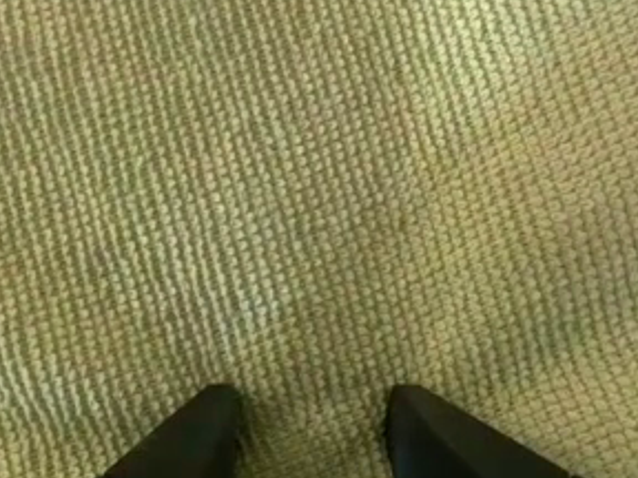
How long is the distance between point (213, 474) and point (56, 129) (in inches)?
2.24

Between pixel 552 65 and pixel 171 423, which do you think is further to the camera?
pixel 552 65

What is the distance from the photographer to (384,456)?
10.0cm

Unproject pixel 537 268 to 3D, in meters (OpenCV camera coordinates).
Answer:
(0.030, 0.004, 0.103)

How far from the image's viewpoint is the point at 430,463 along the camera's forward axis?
0.285 ft

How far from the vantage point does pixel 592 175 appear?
0.106 metres

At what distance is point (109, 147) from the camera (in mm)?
104

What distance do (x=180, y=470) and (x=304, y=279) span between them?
0.119 feet

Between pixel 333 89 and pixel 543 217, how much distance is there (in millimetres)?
35

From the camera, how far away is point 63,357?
9.8 centimetres

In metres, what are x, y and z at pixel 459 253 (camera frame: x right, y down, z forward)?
(0.020, 0.002, 0.104)

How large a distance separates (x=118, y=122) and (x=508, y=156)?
57 millimetres

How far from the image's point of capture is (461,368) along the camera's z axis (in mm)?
102

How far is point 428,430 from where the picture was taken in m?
0.089

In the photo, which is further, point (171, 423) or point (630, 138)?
point (630, 138)

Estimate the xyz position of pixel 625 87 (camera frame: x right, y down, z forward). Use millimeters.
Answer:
(44, -21, 108)

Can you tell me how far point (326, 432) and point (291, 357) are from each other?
0.012m

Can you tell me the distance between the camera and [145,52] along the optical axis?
0.106 metres

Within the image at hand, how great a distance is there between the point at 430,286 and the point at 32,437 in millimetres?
61

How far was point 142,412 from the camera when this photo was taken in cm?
9.9
